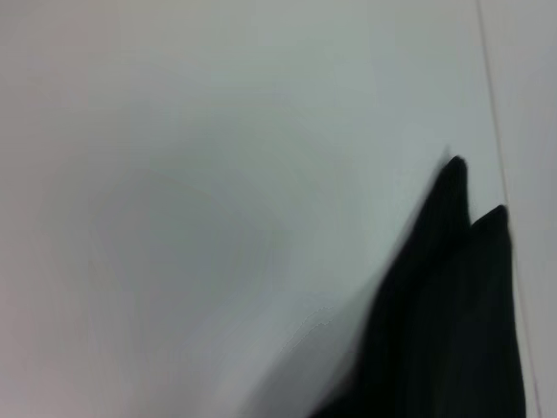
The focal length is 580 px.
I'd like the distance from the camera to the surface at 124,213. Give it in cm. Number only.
13.4
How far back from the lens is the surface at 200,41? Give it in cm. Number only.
15.2
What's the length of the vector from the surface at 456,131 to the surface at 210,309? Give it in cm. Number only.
19.0
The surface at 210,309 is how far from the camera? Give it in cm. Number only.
15.7
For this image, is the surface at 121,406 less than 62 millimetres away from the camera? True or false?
false
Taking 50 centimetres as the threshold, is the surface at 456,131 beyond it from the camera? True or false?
false
